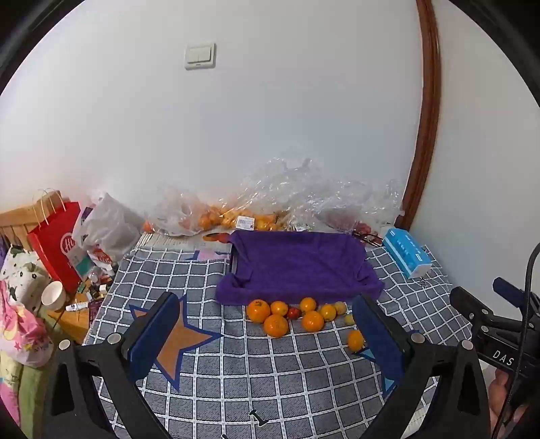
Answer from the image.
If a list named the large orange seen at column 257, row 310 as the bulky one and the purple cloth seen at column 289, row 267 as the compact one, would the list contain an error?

yes

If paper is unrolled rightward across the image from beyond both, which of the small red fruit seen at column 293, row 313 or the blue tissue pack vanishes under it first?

the small red fruit

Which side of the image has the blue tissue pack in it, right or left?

right

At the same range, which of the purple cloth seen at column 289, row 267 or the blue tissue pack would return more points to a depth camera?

the purple cloth

